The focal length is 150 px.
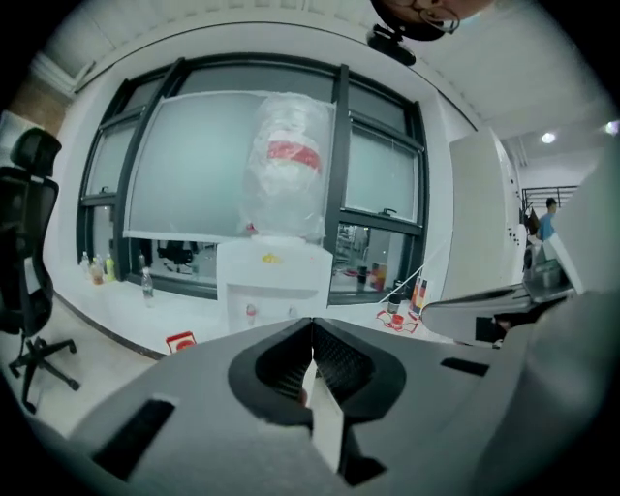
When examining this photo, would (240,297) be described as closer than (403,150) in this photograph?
Yes

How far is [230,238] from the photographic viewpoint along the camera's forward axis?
0.88m

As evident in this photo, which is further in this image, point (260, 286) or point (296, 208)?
point (296, 208)

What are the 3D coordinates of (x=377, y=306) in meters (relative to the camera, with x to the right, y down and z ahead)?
(0.508, 0.450, 1.016)

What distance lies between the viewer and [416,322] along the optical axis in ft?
2.16

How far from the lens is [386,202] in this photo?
106.8 centimetres

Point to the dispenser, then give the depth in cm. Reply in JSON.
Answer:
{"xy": [273, 282], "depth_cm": 34.1}

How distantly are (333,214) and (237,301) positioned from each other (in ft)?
2.45

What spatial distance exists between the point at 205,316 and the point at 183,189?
0.83 m

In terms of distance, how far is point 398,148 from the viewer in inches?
41.13

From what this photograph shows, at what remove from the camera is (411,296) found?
1.11 m

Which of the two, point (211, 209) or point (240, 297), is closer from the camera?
point (240, 297)

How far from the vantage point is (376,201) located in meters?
1.05

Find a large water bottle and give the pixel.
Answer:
[288,164]

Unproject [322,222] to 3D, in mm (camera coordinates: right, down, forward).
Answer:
(38, -85, 482)

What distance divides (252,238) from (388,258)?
1.23 metres

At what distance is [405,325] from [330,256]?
0.65 metres

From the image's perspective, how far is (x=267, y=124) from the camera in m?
0.34

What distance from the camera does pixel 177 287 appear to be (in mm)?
793
